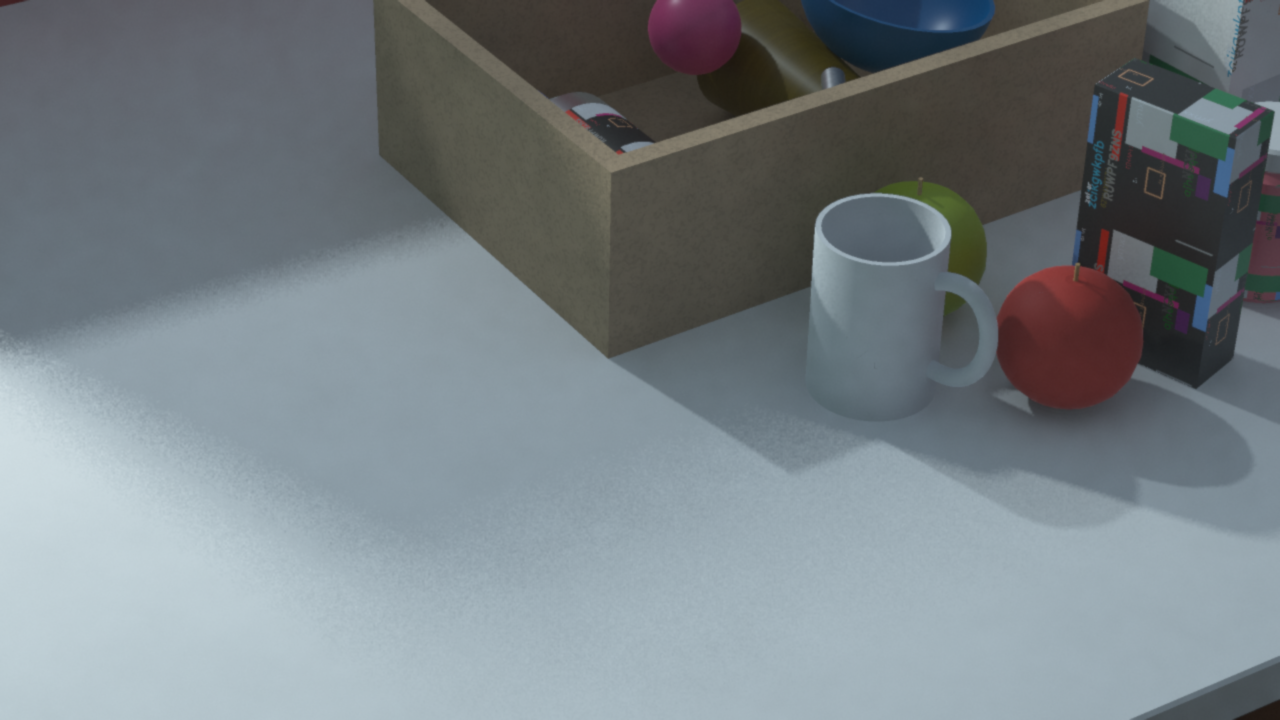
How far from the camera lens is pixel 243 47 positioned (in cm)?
184.9

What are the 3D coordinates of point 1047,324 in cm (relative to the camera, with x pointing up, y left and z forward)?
(1.9, -21.5, 148.9)

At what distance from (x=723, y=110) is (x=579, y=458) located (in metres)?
0.377

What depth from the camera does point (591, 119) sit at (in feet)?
5.376

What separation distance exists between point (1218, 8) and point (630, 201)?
15.37 inches

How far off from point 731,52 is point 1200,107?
0.330 m

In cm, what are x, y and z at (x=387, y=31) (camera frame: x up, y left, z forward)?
(19.5, 15.0, 167.5)

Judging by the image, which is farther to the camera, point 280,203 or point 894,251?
point 280,203

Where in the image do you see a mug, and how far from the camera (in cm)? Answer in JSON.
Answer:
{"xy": [885, 309], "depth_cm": 147.8}

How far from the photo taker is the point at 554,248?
5.173 ft

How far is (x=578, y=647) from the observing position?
1.361 meters

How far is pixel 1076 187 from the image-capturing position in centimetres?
171.8

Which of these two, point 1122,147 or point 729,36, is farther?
point 729,36

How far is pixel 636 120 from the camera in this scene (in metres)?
1.775

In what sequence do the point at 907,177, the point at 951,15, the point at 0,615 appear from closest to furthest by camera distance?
the point at 0,615
the point at 907,177
the point at 951,15

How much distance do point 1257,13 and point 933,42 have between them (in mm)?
189

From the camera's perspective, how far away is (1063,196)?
1715mm

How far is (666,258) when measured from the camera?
5.083 ft

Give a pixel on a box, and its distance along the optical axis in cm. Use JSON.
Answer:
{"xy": [1174, 210], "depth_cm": 150.5}
